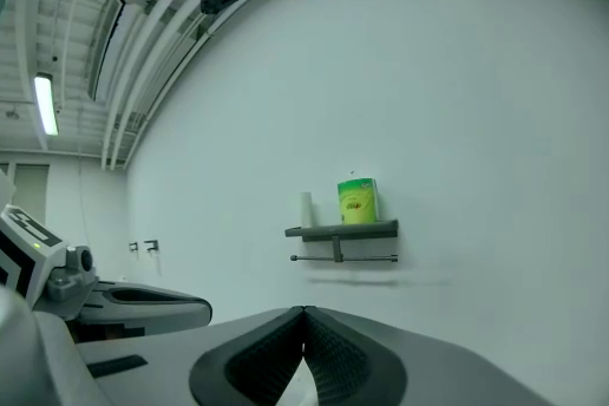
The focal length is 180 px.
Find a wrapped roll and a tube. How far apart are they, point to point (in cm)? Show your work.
Wrapped roll: at (357, 201), depth ≈ 39.4 cm
Tube: at (307, 208), depth ≈ 49.8 cm
Offset across the image ≈ 11.2 cm
Depth offset = 49.8 - 39.4 = 10.4 cm
Distance = √(offset across the image² + depth offset²) = √(11.2² + 10.4²) = 15.3 cm
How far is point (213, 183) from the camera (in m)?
0.84
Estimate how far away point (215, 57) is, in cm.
94.5
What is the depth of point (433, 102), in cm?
36.7
